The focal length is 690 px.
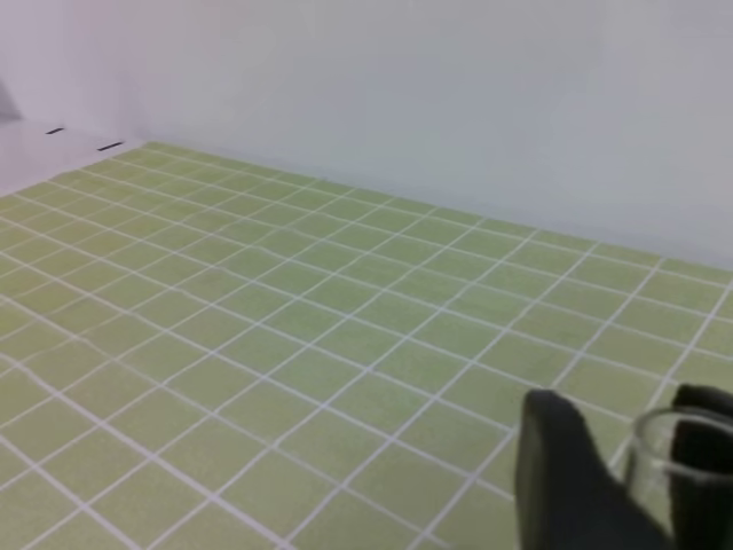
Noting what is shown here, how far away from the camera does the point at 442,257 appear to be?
0.525 m

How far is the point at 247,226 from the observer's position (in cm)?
60.8

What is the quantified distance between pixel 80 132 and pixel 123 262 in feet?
1.658

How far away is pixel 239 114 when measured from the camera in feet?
2.443

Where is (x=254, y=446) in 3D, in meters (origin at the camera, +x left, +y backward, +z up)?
(0.051, -0.359, -0.078)

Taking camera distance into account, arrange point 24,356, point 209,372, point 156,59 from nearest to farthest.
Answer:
point 209,372
point 24,356
point 156,59

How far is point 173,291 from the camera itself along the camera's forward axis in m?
0.514

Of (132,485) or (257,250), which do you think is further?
(257,250)

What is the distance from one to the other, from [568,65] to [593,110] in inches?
1.41

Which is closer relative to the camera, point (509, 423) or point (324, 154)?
point (509, 423)

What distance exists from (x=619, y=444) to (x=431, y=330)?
13.7cm

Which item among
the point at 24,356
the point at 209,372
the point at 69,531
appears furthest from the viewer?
the point at 24,356

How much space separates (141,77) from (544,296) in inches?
23.23

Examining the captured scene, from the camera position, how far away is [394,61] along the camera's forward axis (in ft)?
1.911

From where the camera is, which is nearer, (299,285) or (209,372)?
(209,372)

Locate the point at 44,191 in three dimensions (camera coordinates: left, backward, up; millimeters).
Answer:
(325, -736, 107)

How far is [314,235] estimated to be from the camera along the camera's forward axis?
0.581 metres

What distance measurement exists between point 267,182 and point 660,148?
14.63 inches

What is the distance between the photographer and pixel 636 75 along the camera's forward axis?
1.518 ft

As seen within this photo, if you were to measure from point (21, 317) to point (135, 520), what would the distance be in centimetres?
24.1

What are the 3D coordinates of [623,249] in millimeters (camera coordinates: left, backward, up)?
(-197, -513, 33)

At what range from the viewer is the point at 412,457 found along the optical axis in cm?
34.2

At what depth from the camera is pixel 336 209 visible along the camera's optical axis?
0.624m
